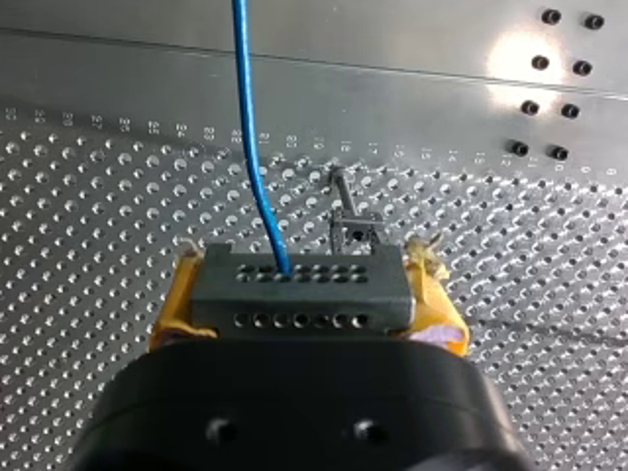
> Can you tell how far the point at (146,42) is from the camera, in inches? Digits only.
16.1
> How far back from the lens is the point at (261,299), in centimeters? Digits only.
10.9
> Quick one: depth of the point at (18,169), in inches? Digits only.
17.1
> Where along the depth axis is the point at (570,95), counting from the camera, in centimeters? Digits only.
43.1
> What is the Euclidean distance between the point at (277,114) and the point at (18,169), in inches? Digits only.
7.7
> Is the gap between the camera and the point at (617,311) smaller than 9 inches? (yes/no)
No
